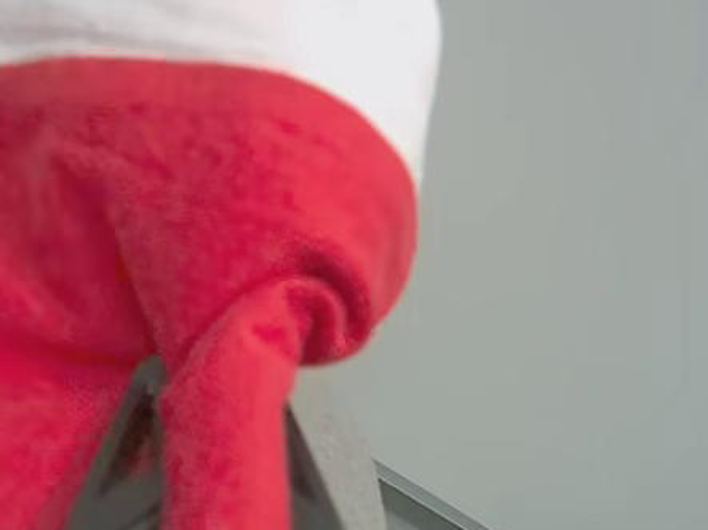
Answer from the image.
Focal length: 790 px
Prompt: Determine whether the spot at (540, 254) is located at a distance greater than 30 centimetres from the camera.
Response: Yes

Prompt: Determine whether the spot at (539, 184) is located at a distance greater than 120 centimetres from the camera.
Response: No

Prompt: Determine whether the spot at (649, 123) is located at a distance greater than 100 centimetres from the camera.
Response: No

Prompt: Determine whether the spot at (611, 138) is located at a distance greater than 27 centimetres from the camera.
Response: Yes

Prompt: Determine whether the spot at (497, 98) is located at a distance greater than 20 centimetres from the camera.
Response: Yes

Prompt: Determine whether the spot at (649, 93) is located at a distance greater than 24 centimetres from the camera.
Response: Yes

